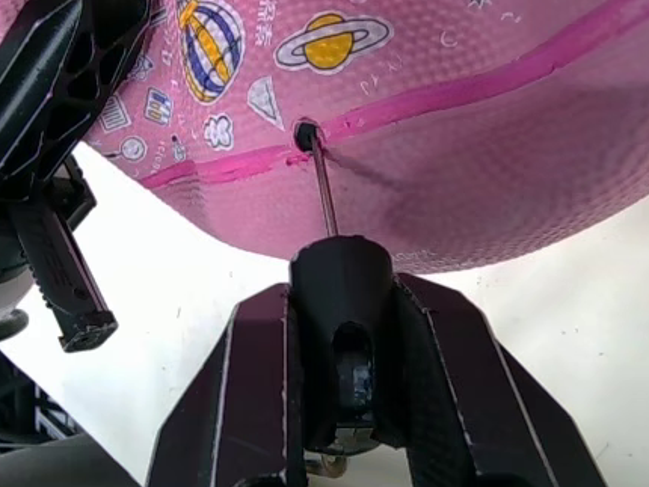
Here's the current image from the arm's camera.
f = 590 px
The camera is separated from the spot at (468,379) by 7 cm.
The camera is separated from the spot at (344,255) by 9 cm.
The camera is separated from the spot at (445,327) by 8 cm.
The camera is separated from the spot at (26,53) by 12 cm.
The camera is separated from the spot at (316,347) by 8 cm.
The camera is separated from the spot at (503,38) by 9 cm.
